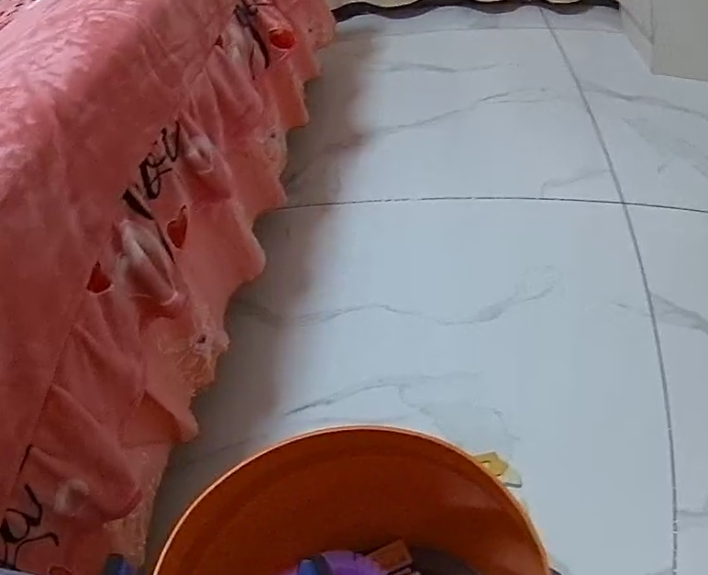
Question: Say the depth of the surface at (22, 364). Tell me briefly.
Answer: Somewhere near 40.6 cm.

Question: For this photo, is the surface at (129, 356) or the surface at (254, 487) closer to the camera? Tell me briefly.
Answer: It's the surface at (254, 487).

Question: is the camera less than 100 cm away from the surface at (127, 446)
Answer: Yep

